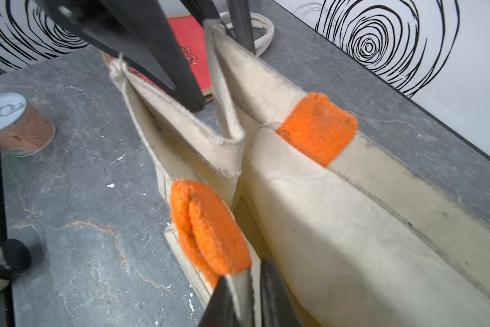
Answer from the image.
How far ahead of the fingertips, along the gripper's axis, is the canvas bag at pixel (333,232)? 0.043 metres in the pointing direction.
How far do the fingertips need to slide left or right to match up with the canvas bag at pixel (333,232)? Probably 0.057 metres to the right.
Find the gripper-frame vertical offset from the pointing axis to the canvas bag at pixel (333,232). Shift 0.024 metres down.
